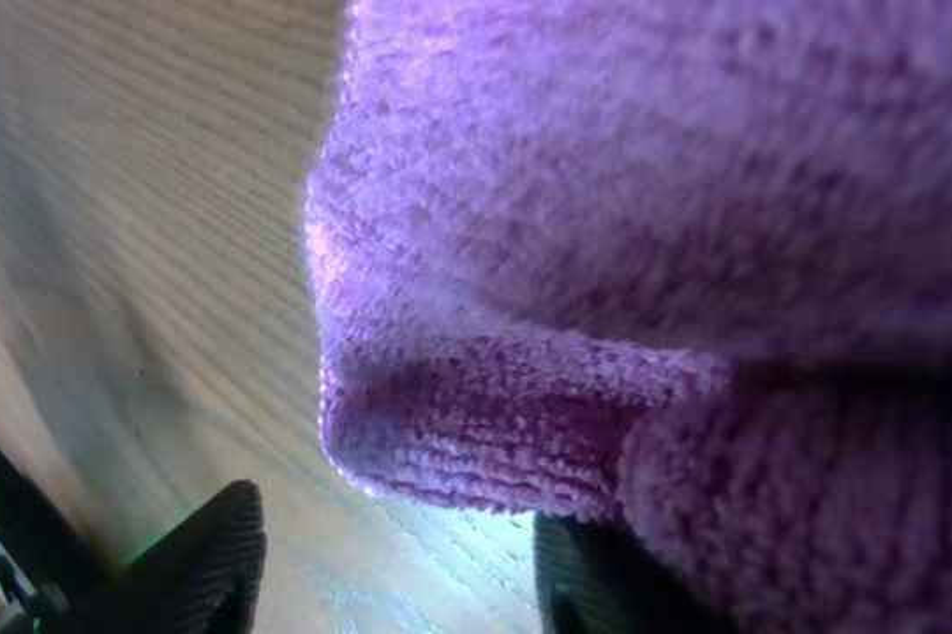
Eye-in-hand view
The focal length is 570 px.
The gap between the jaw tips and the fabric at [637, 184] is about 0.064 meters.
